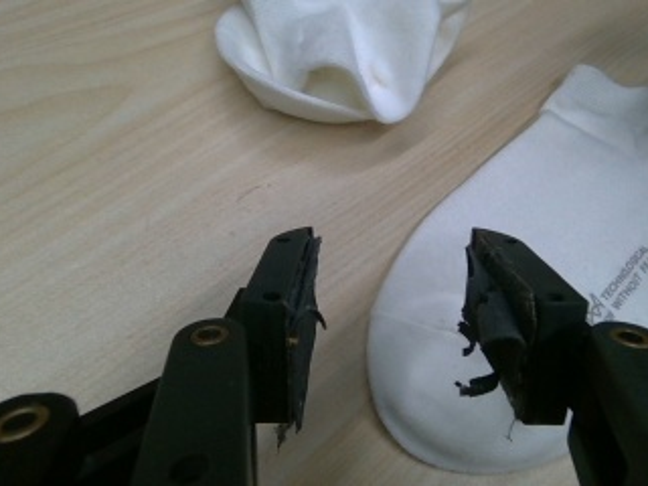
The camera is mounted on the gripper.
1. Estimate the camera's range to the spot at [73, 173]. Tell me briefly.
14.2 cm from the camera.
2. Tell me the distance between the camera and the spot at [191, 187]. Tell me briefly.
I'd estimate 14.4 cm.
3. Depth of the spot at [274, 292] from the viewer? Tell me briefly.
It's 7.3 cm away.
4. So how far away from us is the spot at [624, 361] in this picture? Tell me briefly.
5.9 cm or so.
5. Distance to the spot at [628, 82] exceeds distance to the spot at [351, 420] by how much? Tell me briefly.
That's about 7.5 cm.
